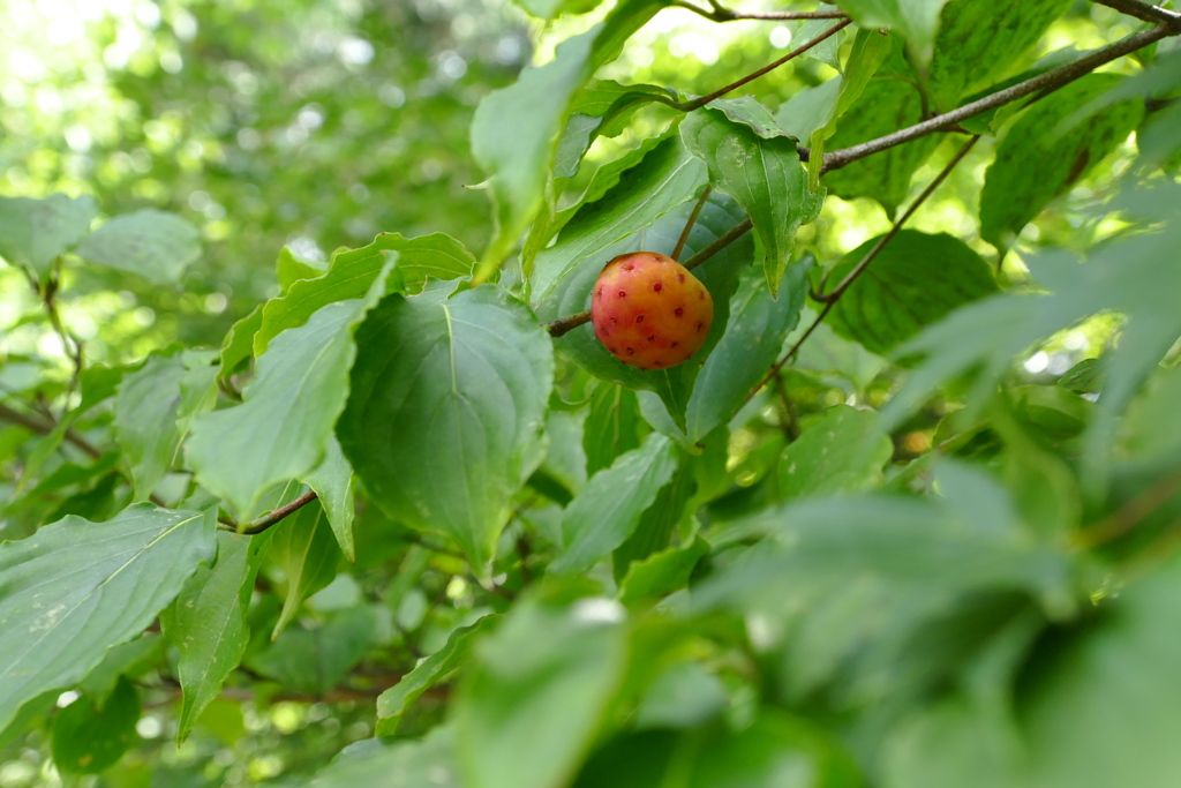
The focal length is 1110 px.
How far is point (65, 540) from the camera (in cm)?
19.3
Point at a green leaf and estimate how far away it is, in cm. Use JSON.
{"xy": [448, 411], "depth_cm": 17.0}
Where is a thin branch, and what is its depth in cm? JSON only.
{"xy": [998, 99], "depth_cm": 20.6}
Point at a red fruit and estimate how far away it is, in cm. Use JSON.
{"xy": [649, 310], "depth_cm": 19.2}
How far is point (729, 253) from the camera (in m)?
0.217
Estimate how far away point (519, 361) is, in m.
0.174
